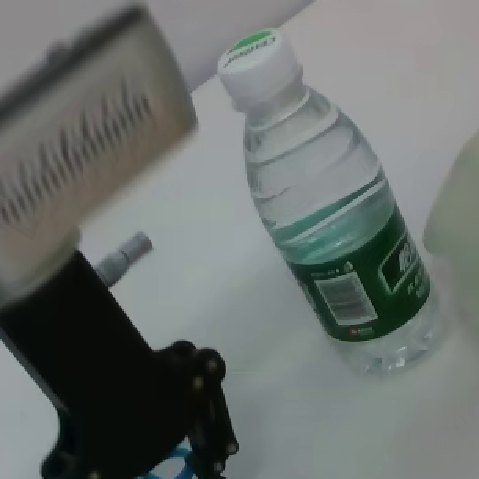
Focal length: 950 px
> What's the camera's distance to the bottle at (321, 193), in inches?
17 inches
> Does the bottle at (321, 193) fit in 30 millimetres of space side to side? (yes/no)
No
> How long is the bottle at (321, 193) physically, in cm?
18 centimetres
